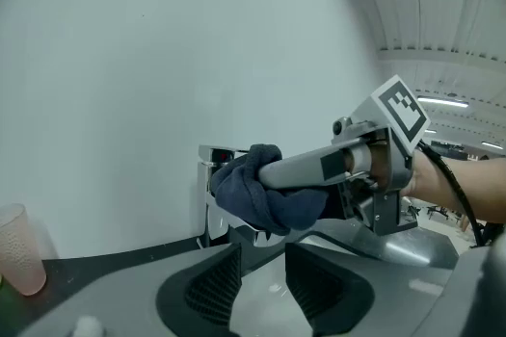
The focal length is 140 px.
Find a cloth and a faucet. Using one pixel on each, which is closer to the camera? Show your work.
Cloth: at (259, 196), depth ≈ 11.5 cm
Faucet: at (205, 186), depth ≈ 19.2 cm
Depths: 11.5 < 19.2
Closer to the camera: cloth
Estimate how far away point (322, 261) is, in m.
0.065
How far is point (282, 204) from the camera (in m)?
0.114
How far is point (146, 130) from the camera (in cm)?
17.6
